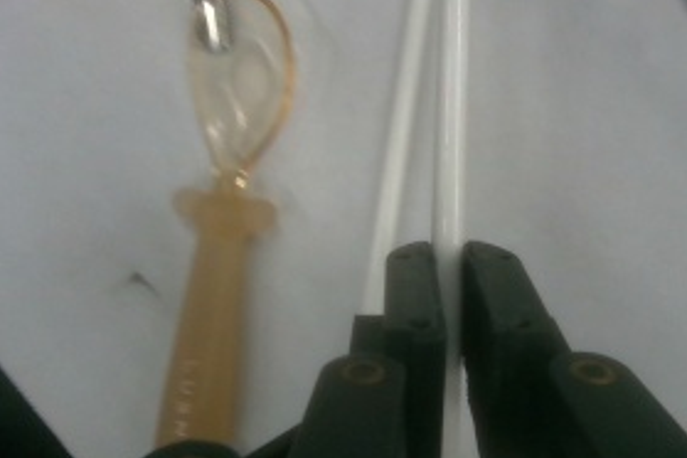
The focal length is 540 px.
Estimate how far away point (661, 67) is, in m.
0.153
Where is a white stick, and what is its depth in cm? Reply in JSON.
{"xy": [414, 40], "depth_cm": 14.8}
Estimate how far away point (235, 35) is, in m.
0.144
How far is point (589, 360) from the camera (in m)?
0.071
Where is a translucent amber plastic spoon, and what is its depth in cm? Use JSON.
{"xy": [242, 72], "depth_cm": 14.5}
